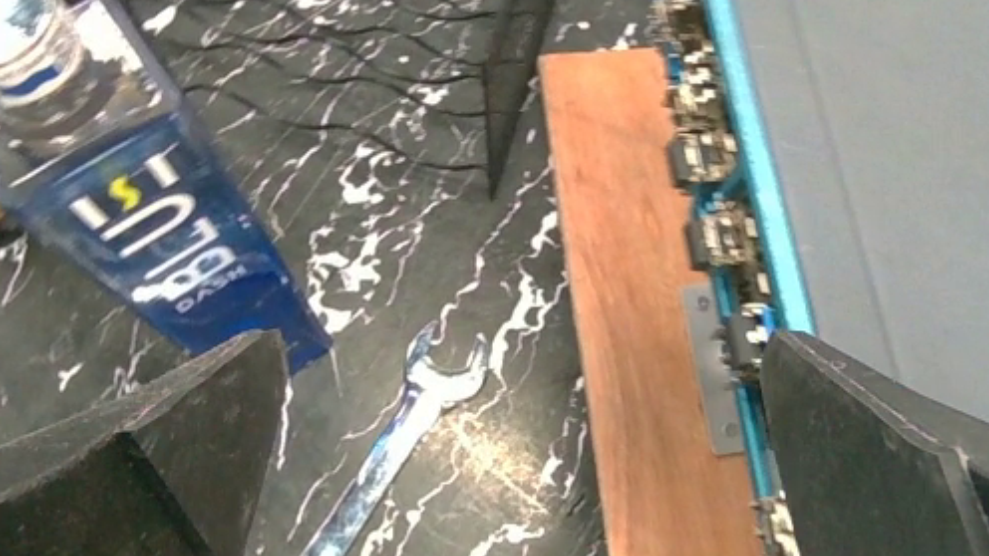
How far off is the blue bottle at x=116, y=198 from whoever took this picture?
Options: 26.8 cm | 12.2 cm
26.8 cm
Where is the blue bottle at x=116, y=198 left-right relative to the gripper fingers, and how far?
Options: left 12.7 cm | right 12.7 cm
left 12.7 cm
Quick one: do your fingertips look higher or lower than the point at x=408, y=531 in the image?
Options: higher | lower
higher
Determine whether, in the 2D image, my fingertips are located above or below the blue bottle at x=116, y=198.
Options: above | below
below
